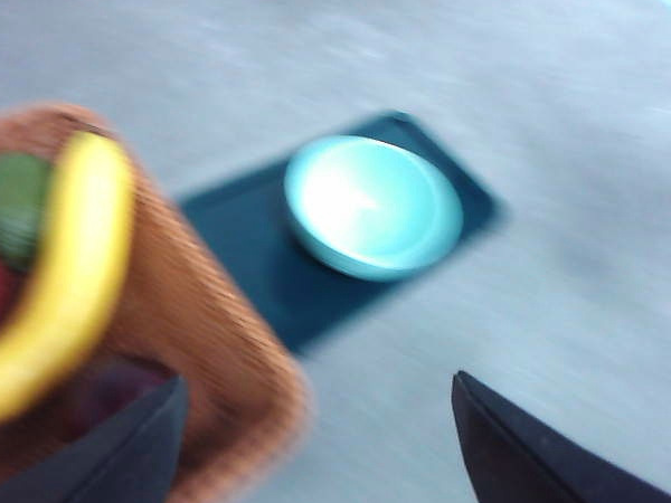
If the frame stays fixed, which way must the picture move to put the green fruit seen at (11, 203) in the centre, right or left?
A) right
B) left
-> A) right
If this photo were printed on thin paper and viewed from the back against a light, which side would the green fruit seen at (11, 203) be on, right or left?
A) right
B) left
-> A) right
